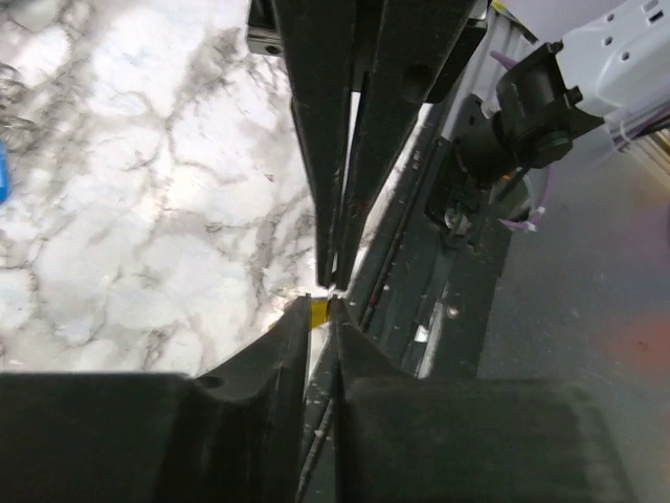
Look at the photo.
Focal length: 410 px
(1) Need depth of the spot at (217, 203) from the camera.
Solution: Somewhere near 32.3 cm.
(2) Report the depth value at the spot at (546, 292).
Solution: Its depth is about 47.3 cm.
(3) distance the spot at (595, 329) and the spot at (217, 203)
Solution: Somewhere around 46.3 cm.
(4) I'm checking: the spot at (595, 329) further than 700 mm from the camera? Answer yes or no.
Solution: no
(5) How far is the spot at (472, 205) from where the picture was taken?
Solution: The spot at (472, 205) sits about 44.8 cm away.
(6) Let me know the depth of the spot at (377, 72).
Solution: I'd say 10.1 cm.
